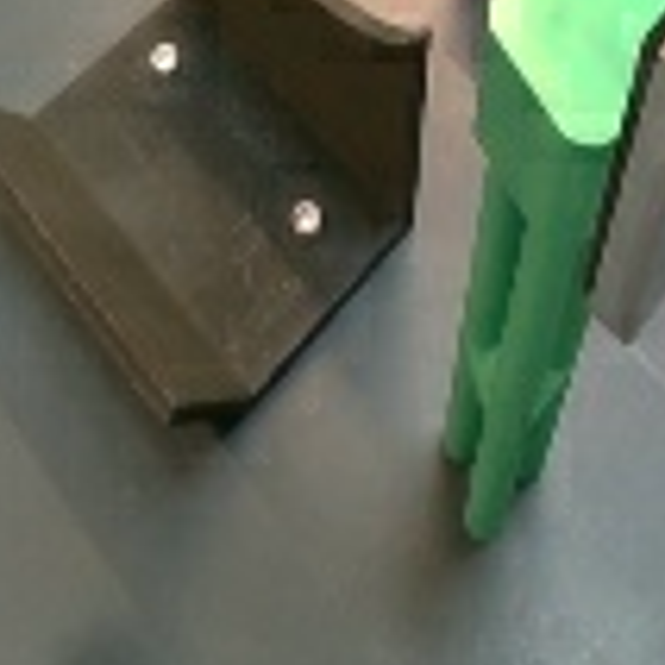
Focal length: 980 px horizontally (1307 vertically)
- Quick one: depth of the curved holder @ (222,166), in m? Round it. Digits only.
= 0.34
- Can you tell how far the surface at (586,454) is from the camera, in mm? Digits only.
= 310
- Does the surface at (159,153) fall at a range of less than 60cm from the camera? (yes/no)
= yes
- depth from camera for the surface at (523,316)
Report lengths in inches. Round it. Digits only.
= 9
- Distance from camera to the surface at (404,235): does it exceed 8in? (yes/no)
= yes
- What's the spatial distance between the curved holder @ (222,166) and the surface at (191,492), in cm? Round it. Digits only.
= 9
